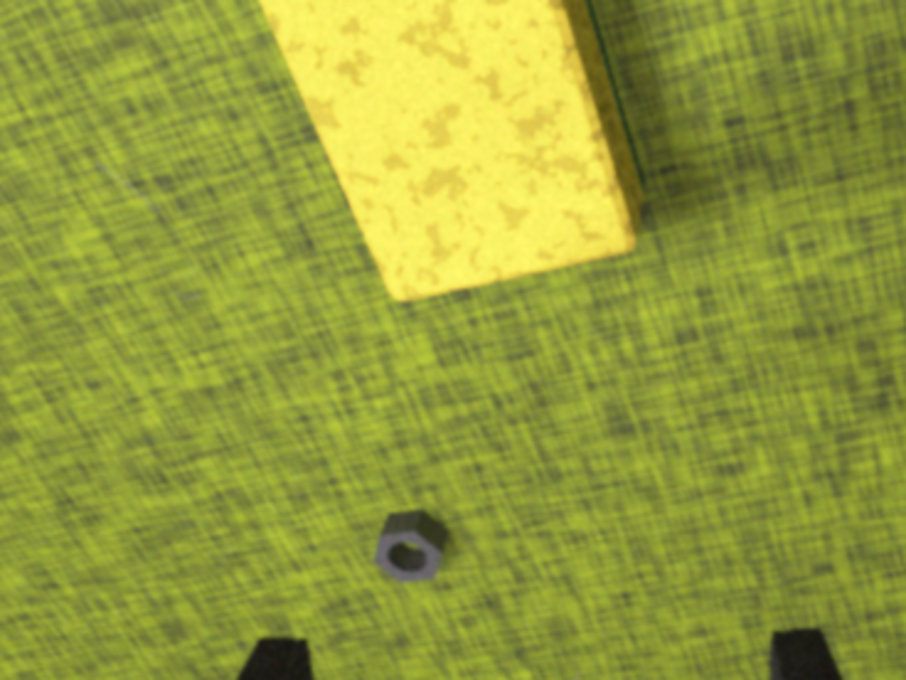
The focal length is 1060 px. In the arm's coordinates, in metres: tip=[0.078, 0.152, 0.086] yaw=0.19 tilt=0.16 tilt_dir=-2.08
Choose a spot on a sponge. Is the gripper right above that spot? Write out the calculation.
Sponge: at (449, 55)
Going straight down, the gripper lands at: (619, 234)
Offset right in the picture ≈ -0.032 m
Offset up in the picture ≈ 0.057 m
Picture right, in the arm's axes = (cos(yaw), sin(yaw)) = (cos(0.19), sin(0.19)) = (0.982, 0.189)
Picture up, in the arm's axes = (-sin(yaw), cos(yaw)) = (-0.189, 0.982)
Move = offset right * picture right + offset up * picture up = -0.032 * (0.982, 0.189) + 0.057 * (-0.189, 0.982) = (-0.042, 0.050) m
New position = tip + move = (0.078, 0.152) + (-0.042, 0.050) = (0.036, 0.202) m
Distance to move = sqrt((-0.042)^2 + 0.050^2) = 0.065 m
Lined up (within 0.02 m)? 0.065 >= 0.02, so no
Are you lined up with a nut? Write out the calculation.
Nut: at (404, 555)
Going straight down, the gripper lands at: (619, 234)
Offset right in the picture ≈ -0.067 m
Offset up in the picture ≈ -0.111 m
Picture right, in the arm's axes = (cos(yaw), sin(yaw)) = (cos(0.19), sin(0.19)) = (0.982, 0.189)
Picture up, in the arm's axes = (-sin(yaw), cos(yaw)) = (-0.189, 0.982)
Move = offset right * picture right + offset up * picture up = -0.067 * (0.982, 0.189) + (-0.111) * (-0.189, 0.982) = (-0.045, -0.122) m
New position = tip + move = (0.078, 0.152) + (-0.045, -0.122) = (0.033, 0.030) m
Distance to move = sqrt((-0.045)^2 + (-0.122)^2) = 0.130 m
Lined up (within 0.02 m)? 0.130 >= 0.02, so no
